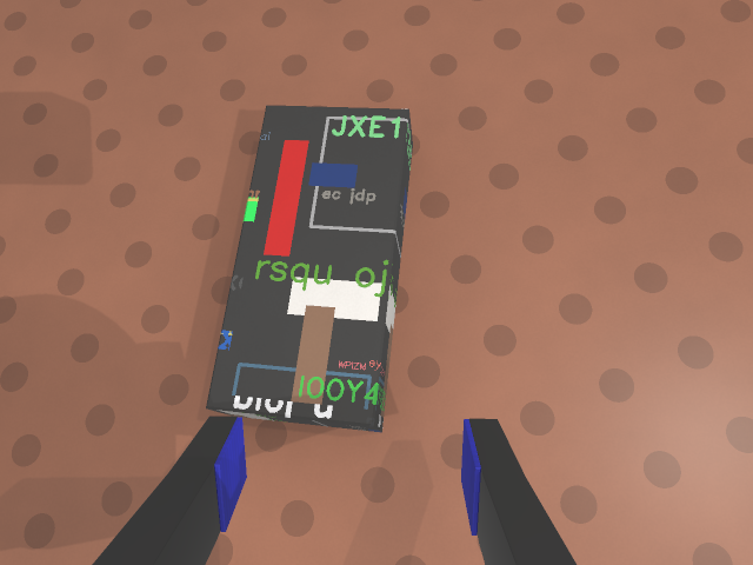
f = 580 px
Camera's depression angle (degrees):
70
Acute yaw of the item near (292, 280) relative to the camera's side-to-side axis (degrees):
83
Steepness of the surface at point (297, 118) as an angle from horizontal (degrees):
0
